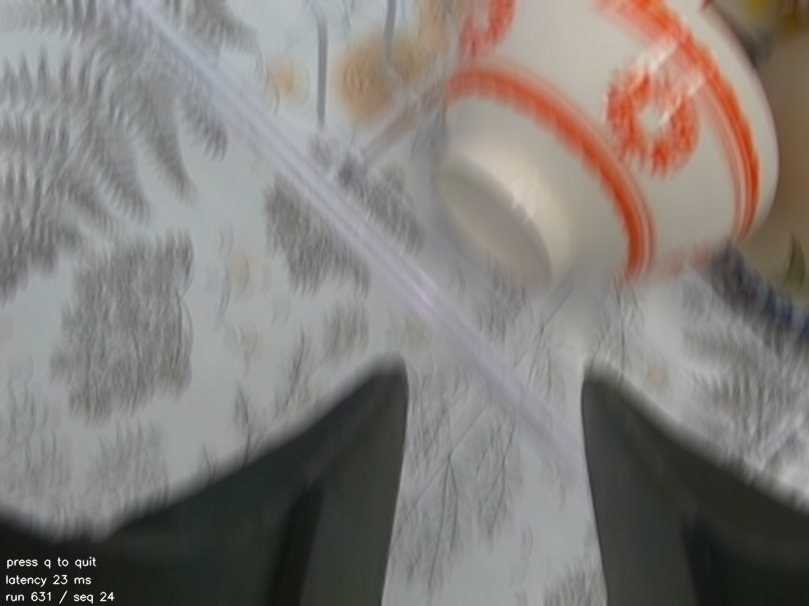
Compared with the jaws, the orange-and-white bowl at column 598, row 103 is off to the right.
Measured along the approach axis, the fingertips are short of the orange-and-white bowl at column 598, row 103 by 77 millimeters.
